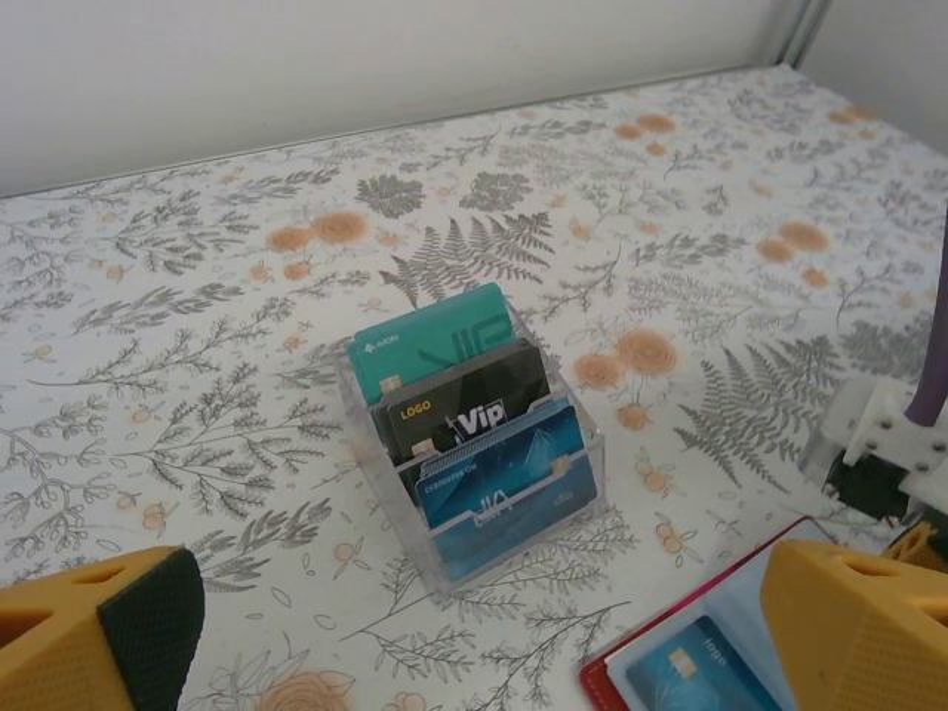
Query: Which one, the blue credit card located at (692, 673) or the thin credit card located at (400, 351), is not the rightmost of the two?
Result: The thin credit card
Query: If the camera pans right, does the blue credit card located at (692, 673) leave the frame earlier or later than whatever is at the centre right now?
Result: Later
